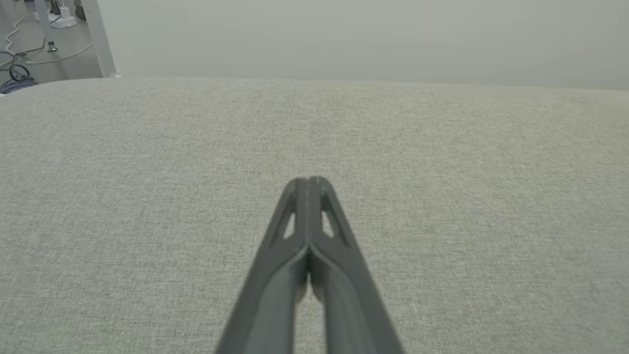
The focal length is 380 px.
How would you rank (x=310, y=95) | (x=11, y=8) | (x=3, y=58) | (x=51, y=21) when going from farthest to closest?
(x=11, y=8), (x=51, y=21), (x=3, y=58), (x=310, y=95)

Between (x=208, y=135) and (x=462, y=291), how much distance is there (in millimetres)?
234

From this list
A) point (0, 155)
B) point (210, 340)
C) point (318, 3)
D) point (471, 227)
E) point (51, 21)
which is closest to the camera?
point (210, 340)

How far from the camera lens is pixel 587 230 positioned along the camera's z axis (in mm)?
266

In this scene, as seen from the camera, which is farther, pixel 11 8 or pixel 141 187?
pixel 11 8

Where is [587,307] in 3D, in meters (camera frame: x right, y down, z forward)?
(0.157, 0.075, 0.222)

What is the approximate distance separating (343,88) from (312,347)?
0.312m

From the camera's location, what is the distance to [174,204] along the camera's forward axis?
26.2 centimetres

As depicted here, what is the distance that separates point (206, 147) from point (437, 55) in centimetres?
51.3

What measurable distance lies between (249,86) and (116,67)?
1.358 ft

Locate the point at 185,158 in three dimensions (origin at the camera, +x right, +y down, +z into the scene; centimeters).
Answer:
(-10.6, -1.6, 30.3)

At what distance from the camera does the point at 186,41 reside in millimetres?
655

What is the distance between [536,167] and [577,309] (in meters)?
0.133

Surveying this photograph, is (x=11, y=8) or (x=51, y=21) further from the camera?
(x=11, y=8)

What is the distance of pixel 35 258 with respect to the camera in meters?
0.222

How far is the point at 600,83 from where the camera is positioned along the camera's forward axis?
713mm

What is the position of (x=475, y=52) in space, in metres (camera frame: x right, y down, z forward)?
(0.286, -0.222, 0.672)

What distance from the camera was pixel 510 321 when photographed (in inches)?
8.37

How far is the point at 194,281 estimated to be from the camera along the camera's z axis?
21.7 centimetres

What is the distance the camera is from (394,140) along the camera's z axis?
33.7 cm

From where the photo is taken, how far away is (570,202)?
0.940 feet

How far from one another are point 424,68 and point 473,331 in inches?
22.52
